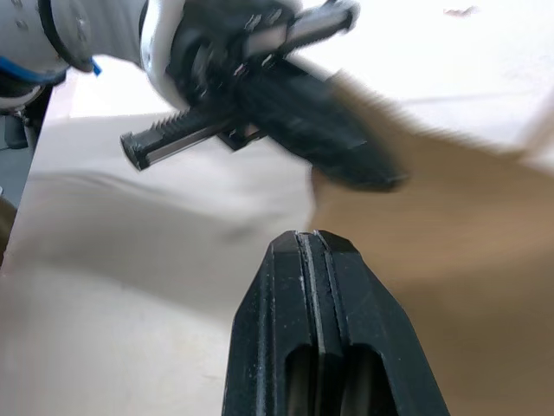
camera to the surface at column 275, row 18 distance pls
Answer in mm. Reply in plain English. The camera is separated from the surface at column 275, row 18 by 131 millimeters.
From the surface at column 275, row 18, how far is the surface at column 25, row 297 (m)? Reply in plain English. Going straight from the surface at column 275, row 18 to the surface at column 25, row 297 covers 0.213 meters.
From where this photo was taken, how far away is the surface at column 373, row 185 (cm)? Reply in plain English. Looking through the camera, the surface at column 373, row 185 is about 11.5 centimeters away.
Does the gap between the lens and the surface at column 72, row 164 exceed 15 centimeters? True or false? true
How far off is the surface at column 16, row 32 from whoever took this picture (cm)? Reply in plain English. From where the picture was taken, the surface at column 16, row 32 is about 16.7 centimeters away.
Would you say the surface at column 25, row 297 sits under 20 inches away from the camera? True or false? true
